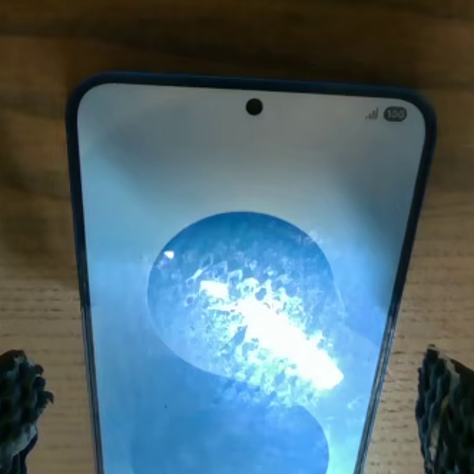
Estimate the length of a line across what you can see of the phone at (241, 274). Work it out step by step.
Actual size ~ 7.7 cm
Edge pixels: (79, 274), (404, 274)
Size in the image = 404 - 79 = 325 px
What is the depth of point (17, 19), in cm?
9.3
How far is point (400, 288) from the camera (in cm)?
11.3
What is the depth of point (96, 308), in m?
0.111
